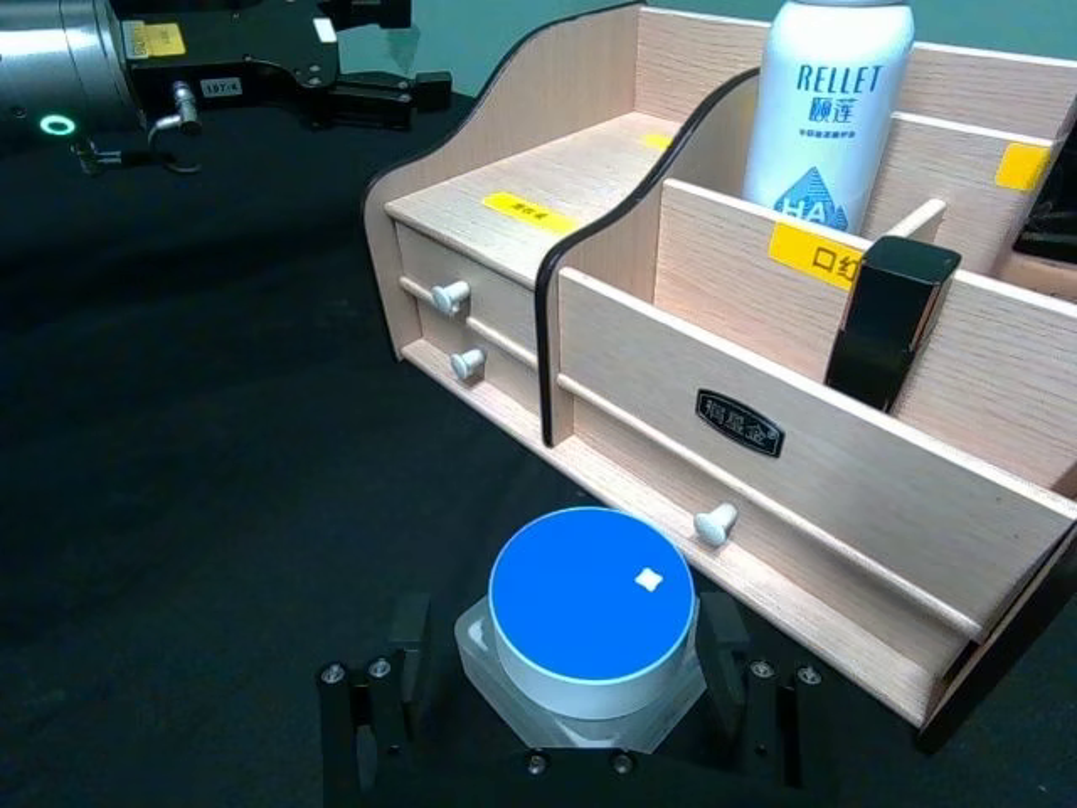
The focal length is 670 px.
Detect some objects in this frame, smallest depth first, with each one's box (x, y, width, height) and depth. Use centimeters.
white spray bottle: [744, 0, 170, 234], 19.8 cm
wooden desk organizer: [363, 5, 714, 742], 23.8 cm

